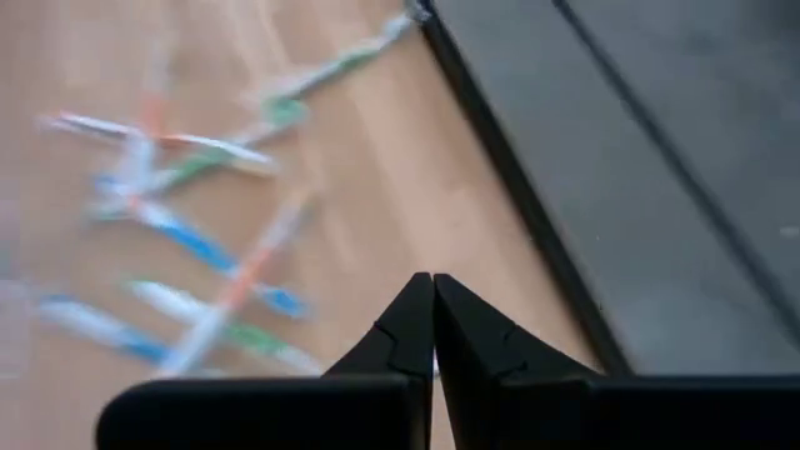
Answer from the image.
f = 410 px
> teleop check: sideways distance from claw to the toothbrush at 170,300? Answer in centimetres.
left 17.2 cm
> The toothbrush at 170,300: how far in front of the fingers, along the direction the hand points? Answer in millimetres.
151 mm
